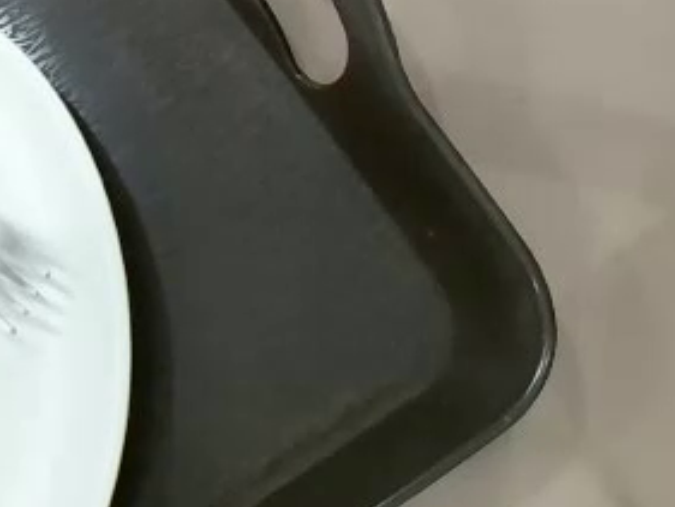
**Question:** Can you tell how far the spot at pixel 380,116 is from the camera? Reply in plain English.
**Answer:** 0.238 metres, roughly.

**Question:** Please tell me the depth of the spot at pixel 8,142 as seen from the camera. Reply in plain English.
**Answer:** 0.237 metres, roughly.

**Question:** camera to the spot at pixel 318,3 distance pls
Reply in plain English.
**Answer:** Close to 0.262 metres.

